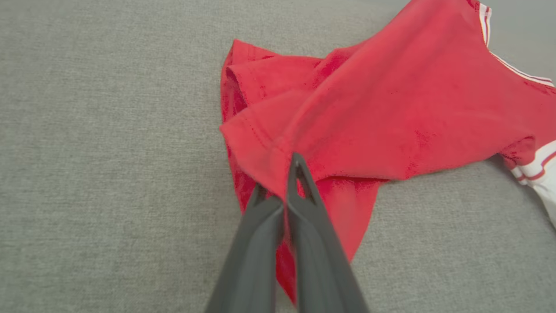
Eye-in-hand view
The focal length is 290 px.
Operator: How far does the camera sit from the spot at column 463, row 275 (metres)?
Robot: 0.187 metres
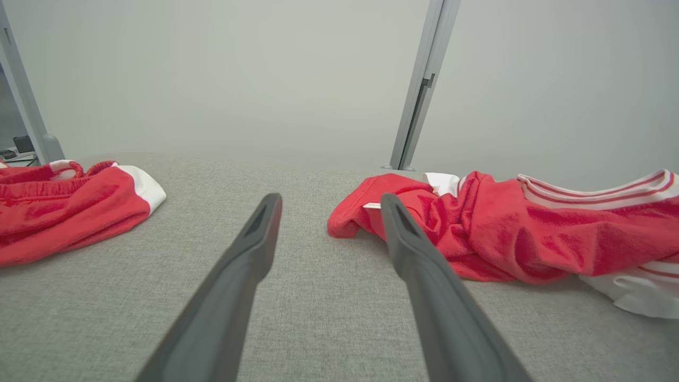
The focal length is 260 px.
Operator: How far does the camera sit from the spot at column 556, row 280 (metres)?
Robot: 0.237 metres
